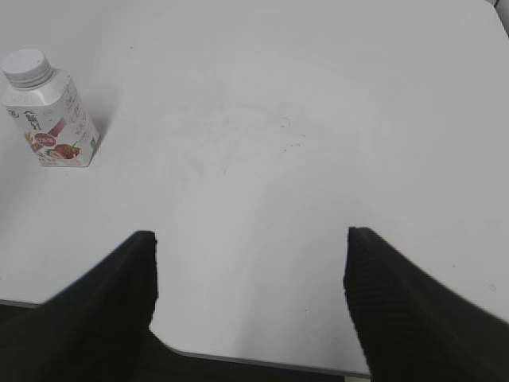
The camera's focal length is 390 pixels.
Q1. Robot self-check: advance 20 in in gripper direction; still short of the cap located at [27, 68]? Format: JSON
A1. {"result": false}

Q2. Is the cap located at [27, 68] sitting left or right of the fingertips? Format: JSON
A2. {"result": "left"}

